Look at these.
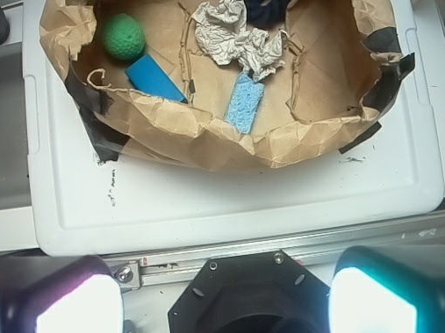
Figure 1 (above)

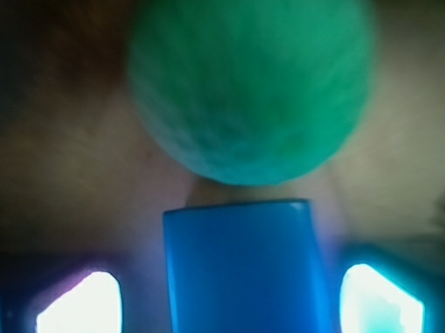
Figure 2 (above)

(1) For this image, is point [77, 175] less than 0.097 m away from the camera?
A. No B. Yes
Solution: B
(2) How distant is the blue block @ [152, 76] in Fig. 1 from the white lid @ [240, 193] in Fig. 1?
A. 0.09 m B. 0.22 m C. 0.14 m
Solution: C
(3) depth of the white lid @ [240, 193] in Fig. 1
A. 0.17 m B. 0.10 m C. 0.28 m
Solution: C
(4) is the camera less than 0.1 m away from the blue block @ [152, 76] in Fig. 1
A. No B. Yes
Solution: A
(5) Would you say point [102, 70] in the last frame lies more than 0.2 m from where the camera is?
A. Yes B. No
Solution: B
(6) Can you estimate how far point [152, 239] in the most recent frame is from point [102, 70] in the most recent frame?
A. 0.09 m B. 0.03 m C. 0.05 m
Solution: C
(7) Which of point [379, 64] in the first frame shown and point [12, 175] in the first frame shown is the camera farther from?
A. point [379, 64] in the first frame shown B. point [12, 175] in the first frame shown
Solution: B
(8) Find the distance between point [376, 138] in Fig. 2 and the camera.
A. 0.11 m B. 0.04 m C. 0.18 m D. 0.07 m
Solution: D
